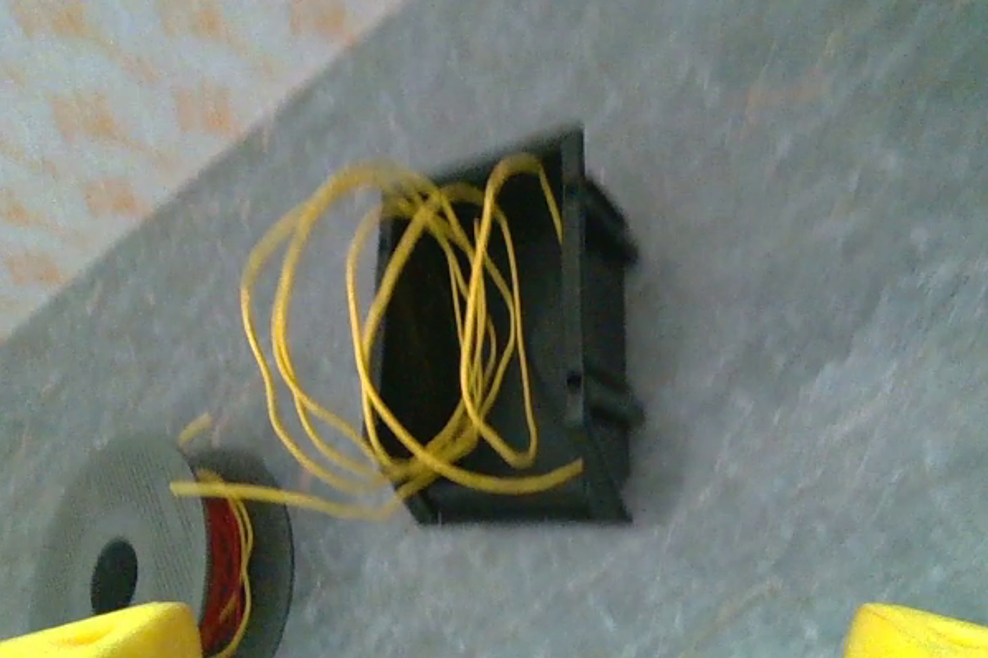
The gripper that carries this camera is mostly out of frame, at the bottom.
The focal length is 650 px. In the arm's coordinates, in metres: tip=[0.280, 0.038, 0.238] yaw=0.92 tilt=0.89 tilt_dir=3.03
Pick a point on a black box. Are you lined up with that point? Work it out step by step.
Black box: at (593, 349)
Going straight down, the gripper lands at: (799, 593)
Error right in the image ~ -0.064 m
Error up in the image ~ 0.104 m
Image right, in the arm's axes = (cos(yaw), sin(yaw)) = (cos(0.92), sin(0.92)) = (0.606, 0.796)
Image up, in the arm's axes = (-sin(yaw), cos(yaw)) = (-0.796, 0.606)
Move = error right * image right + error up * image up = -0.064 * (0.606, 0.796) + 0.104 * (-0.796, 0.606) = (-0.122, 0.012) m
Target = tip + move = (0.280, 0.038) + (-0.122, 0.012) = (0.158, 0.050) m
Distance to move = sqrt((-0.122)**2 + 0.012**2) = 0.123 m
Lined up (within 0.02 m)? 0.123 >= 0.02, so no
